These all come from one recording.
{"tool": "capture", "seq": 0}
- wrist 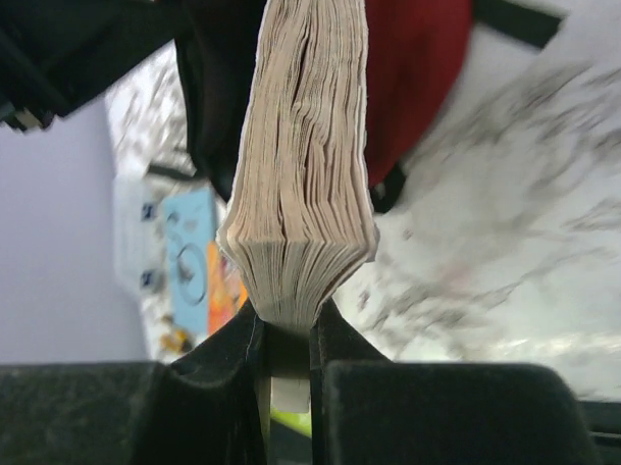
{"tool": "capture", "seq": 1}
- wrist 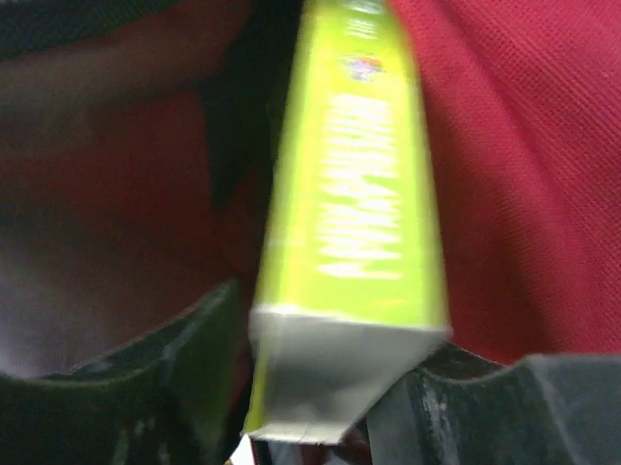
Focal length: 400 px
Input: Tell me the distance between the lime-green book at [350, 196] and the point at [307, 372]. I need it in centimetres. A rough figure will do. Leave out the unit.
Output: 4
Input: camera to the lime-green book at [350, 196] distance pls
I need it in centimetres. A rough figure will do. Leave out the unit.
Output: 9
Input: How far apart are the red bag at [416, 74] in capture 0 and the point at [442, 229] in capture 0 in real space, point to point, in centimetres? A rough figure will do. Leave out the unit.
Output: 12
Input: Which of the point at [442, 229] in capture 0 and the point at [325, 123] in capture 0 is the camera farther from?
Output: point at [442, 229] in capture 0
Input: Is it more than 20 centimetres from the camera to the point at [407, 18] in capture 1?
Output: No.
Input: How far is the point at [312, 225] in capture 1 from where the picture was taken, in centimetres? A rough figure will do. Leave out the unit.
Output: 8
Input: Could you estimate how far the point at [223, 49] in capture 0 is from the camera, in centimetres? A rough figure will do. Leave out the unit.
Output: 24
